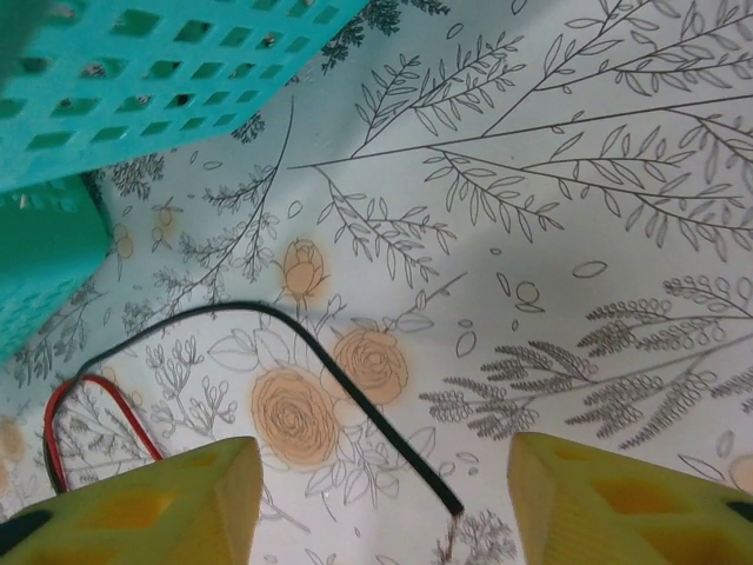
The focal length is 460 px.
Robot, how far up or down in your own frame do you need to shift to line up with the teal basket seen at (53,236)?
1.7 cm up
Distance between end-effector fingertips and the wallpaper seen at (492,197)?
7.2 cm
What left-right shift would put the TCP in line with the teal basket seen at (53,236)?
12.0 cm left
